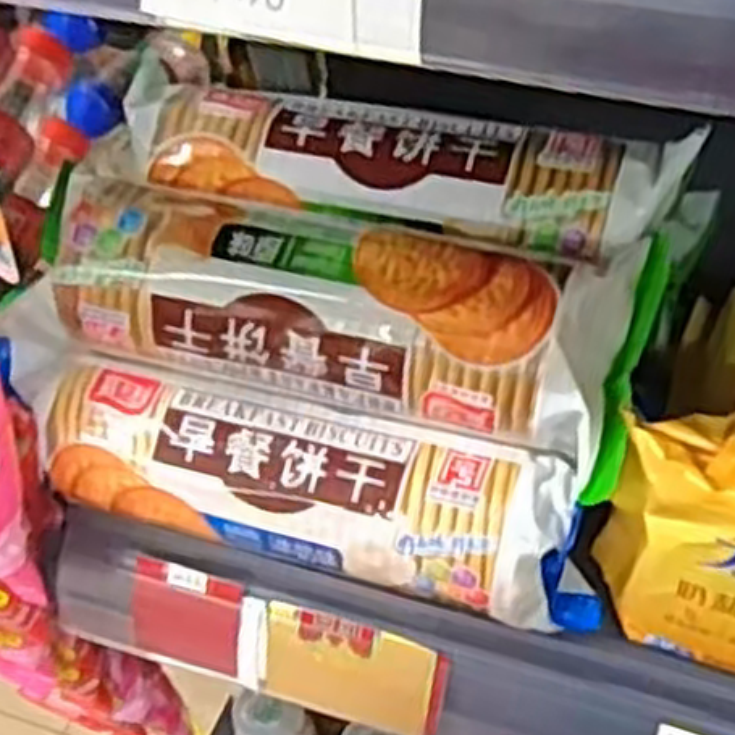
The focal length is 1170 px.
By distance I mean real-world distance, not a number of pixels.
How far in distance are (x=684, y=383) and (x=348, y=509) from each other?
0.144 m

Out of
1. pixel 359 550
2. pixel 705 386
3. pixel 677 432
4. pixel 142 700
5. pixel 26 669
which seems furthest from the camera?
pixel 142 700

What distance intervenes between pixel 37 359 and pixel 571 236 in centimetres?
19.1

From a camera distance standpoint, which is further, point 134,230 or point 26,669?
point 26,669

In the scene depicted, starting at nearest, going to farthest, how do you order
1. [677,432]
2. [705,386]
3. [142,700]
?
[677,432], [705,386], [142,700]

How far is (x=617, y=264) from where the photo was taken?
37.7cm

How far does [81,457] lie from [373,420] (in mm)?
105

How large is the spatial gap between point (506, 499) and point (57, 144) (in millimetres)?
222

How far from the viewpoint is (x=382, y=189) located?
0.415 meters

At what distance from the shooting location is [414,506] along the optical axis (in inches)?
14.71

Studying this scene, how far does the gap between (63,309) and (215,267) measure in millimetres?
58

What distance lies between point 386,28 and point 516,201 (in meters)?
0.188

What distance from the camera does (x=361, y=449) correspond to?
385 mm

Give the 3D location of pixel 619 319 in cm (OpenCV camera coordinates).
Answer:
(7.9, -1.4, 37.6)

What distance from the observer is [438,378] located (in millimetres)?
369

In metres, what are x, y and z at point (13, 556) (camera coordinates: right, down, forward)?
(-0.122, 0.065, 0.397)

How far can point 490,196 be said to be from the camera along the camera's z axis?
0.407 metres

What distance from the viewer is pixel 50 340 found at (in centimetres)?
41.6

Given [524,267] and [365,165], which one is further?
[365,165]

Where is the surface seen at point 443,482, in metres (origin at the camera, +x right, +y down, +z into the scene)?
(0.024, 0.037, 0.374)

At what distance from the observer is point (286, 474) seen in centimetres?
38.5

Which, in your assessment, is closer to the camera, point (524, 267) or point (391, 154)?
point (524, 267)

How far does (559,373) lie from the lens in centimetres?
35.6
